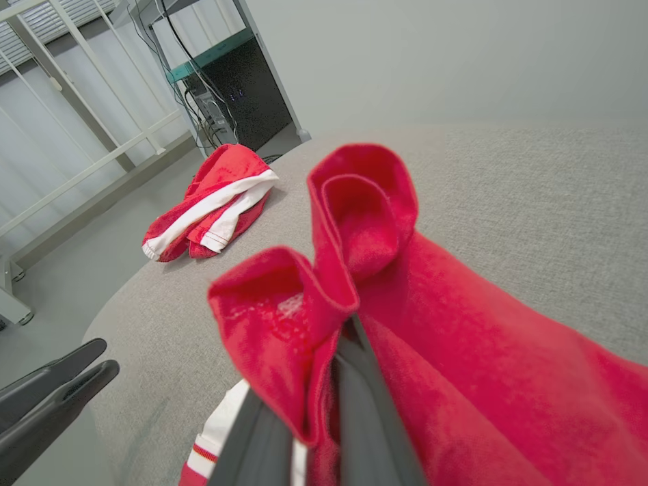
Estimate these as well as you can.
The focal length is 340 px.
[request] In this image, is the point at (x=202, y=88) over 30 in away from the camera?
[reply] yes
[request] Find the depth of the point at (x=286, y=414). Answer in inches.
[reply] 2.4 in
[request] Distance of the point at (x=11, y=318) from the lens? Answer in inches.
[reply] 54.3 in
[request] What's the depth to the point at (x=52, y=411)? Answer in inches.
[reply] 5.9 in
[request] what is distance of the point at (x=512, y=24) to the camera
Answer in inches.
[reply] 20.8 in
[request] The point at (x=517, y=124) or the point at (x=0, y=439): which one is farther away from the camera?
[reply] the point at (x=517, y=124)
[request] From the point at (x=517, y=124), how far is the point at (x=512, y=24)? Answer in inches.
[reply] 11.4 in
